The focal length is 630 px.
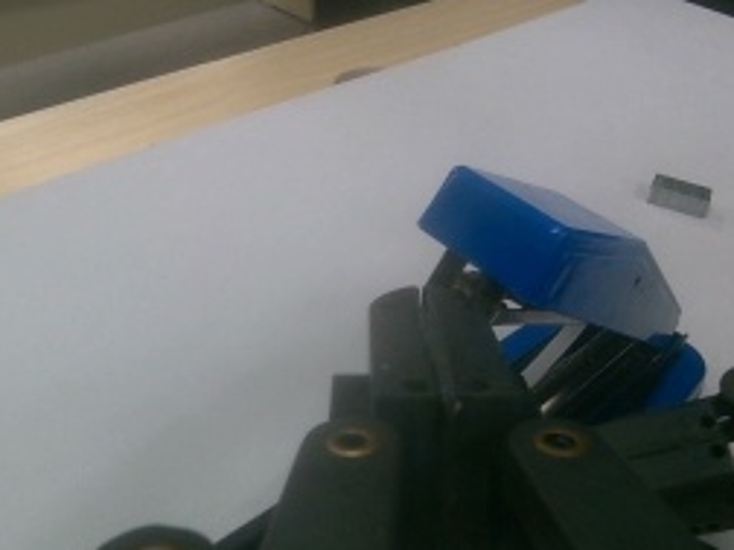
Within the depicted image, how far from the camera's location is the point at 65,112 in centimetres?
34.3

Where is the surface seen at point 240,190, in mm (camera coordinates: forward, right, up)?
(263, -53, 35)

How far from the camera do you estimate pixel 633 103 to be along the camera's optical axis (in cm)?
34.3

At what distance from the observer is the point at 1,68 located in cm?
124.6

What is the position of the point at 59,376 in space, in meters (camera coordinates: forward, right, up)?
(0.188, -0.093, -0.031)

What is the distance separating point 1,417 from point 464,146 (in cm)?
21.9

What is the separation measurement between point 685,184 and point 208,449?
0.736ft

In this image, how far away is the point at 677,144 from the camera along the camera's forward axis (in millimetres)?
315

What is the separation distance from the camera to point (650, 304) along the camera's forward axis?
0.17 metres

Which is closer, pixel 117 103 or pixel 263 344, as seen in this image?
pixel 263 344

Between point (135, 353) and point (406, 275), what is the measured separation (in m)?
0.10

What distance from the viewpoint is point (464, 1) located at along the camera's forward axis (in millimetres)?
500

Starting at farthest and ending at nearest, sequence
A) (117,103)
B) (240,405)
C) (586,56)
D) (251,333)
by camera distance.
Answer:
(586,56)
(117,103)
(251,333)
(240,405)

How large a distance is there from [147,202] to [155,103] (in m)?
0.13

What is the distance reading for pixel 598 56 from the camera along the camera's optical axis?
38.4cm

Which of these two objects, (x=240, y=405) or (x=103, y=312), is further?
(x=103, y=312)

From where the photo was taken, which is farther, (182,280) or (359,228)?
(359,228)

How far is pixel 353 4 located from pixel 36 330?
1.23 metres

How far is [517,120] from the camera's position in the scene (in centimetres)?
32.2

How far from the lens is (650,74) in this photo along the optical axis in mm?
372

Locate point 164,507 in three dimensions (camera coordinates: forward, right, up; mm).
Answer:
(160, -52, -60)

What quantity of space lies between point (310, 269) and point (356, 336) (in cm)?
3.6

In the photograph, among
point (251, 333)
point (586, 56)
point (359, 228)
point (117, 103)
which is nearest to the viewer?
point (251, 333)
